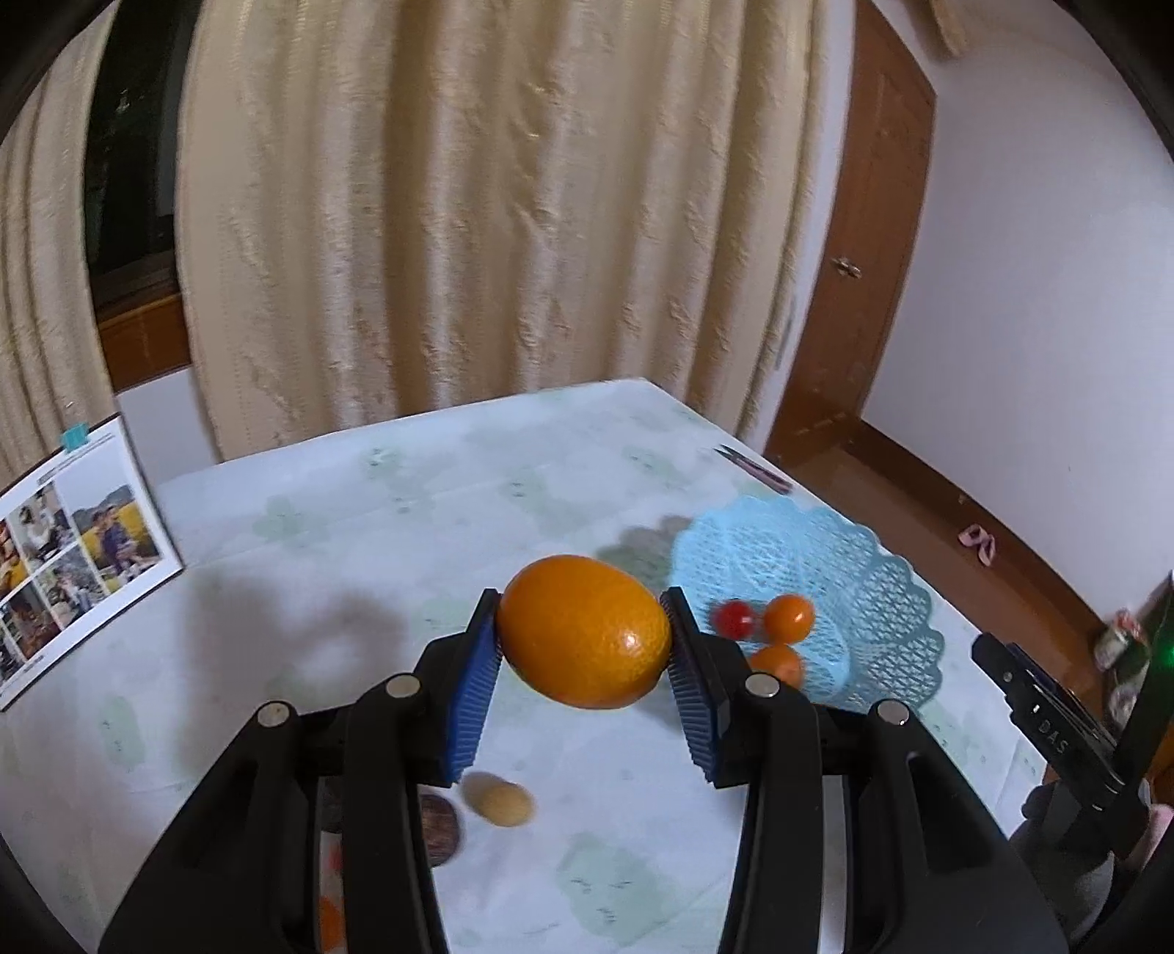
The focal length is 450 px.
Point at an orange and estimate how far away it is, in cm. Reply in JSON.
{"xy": [585, 637], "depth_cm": 9.3}
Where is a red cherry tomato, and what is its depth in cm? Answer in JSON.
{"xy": [735, 621], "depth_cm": 28.2}
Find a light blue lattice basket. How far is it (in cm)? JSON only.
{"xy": [870, 647], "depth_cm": 27.6}
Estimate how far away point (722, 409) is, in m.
1.03
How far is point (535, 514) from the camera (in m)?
0.38
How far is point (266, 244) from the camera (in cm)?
41.8
